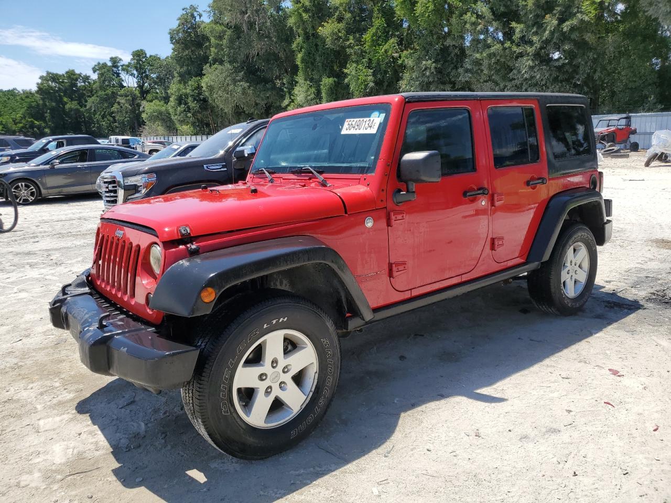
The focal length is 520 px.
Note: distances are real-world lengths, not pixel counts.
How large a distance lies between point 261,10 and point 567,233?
1897 inches

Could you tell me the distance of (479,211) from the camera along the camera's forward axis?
3951 millimetres

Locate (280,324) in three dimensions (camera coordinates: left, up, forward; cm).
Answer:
(29, -39, 275)

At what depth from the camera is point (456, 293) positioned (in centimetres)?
392

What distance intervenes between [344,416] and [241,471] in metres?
0.76

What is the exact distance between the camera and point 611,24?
97.1ft

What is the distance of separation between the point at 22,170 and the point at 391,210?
1395 cm

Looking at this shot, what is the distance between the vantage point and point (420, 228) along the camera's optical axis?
356cm

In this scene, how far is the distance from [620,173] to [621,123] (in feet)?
34.7

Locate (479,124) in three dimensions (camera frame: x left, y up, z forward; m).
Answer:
(-1.11, 0.98, 3.99)

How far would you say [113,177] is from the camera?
29.5ft

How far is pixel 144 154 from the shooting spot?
53.0ft

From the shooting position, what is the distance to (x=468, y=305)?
531 centimetres

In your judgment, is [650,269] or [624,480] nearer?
[624,480]

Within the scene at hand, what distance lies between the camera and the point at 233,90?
4722 cm

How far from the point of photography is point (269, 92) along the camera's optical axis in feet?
157

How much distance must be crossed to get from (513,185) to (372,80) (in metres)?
35.0

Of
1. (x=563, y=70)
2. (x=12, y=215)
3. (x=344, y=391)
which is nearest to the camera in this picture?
(x=344, y=391)

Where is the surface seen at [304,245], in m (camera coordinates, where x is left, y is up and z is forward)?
(0.17, 0.03, 2.90)

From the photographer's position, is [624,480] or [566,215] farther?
[566,215]

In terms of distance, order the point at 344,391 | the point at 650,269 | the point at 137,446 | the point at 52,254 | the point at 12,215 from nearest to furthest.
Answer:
the point at 137,446
the point at 344,391
the point at 650,269
the point at 52,254
the point at 12,215

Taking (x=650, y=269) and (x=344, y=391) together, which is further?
(x=650, y=269)

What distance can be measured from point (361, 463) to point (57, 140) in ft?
62.4
